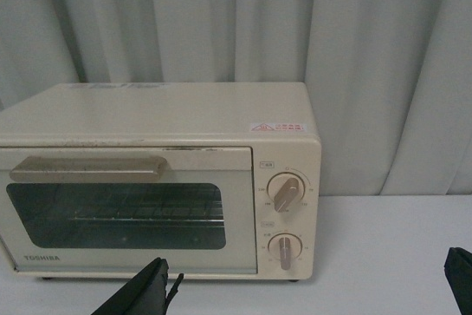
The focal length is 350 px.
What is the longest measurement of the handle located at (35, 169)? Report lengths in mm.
137 millimetres.

